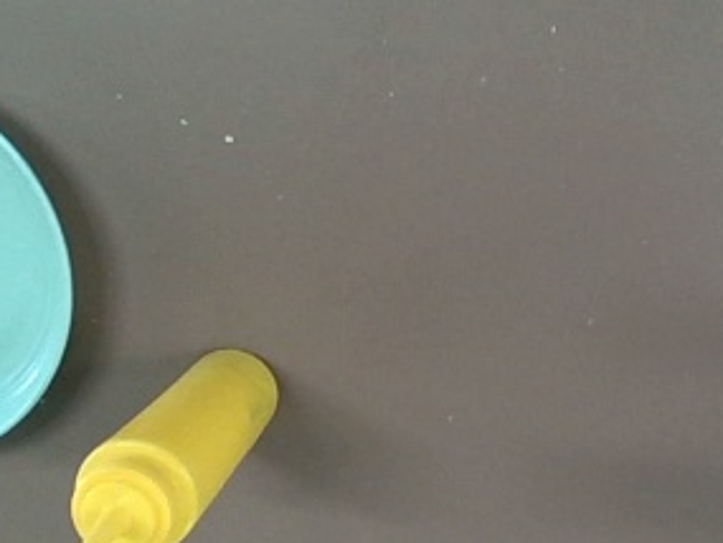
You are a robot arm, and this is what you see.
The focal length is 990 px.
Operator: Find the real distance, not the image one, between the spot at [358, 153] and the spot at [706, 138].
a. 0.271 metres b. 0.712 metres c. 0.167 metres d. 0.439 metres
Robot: c.
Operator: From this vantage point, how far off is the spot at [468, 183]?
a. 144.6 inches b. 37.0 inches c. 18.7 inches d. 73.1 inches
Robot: c.
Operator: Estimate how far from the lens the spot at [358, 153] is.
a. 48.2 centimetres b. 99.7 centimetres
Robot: a.
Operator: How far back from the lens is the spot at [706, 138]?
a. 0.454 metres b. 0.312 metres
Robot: a.
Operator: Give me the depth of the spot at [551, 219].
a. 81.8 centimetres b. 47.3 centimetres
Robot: b.
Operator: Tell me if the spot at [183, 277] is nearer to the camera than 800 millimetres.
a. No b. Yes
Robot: b.
